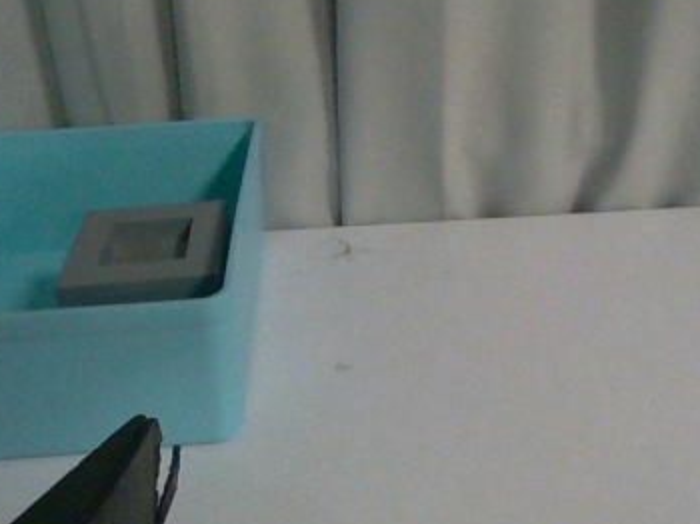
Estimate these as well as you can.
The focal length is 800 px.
If grasping right here misses the gray cube at pixel x=161, y=253, was the gripper too far to the left or right in the camera view?
Answer:
right
Going by the picture, should the gray cube at pixel x=161, y=253 be shifted left or right to make it more off-centre?
Answer:
left
